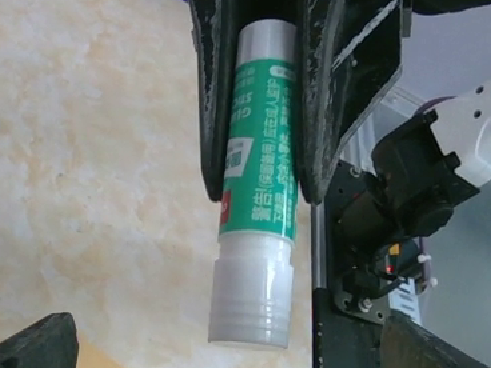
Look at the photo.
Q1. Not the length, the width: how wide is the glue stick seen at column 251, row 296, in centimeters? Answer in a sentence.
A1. The width of the glue stick seen at column 251, row 296 is 1.8 cm.

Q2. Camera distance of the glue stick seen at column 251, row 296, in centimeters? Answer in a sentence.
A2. In this image, the depth of the glue stick seen at column 251, row 296 is roughly 13.5 cm.

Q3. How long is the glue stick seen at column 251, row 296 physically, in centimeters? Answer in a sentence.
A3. Physically, the glue stick seen at column 251, row 296 is about 8.5 cm in length.

